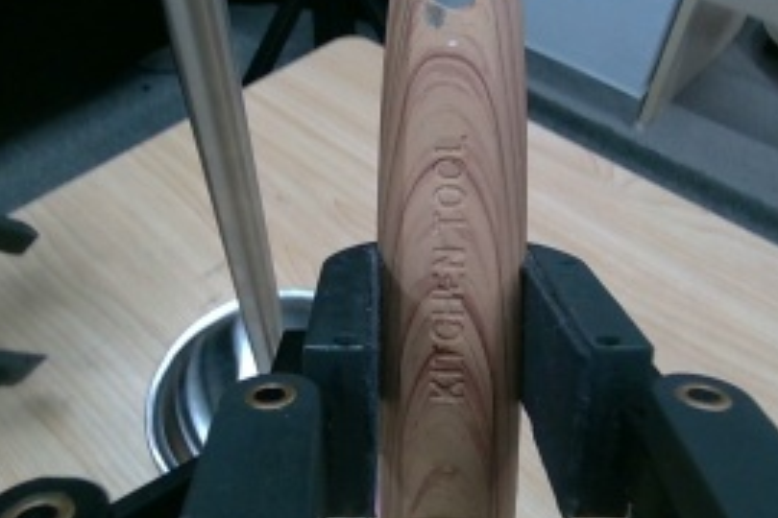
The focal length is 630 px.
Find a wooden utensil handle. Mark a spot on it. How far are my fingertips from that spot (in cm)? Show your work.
Where the fingertips would meet: pixel (443, 292), depth ≈ 11.2 cm
Wooden utensil handle: pixel (450, 162), depth ≈ 9.2 cm
Ahead = object depth − fingertip depth = 9.2 − 11.2 = -2.0 cm
Right of the fingertips ≈ 0.0 cm
Down from the fingertips ≈ -2.0 cm
Straight-line distance = √(ahead² + right² + down²) = √((-2.0)² + 0.0² + (-2.0)²) = 2.8 cm
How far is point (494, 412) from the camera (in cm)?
9.4
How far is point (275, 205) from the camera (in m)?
0.457
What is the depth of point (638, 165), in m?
1.411
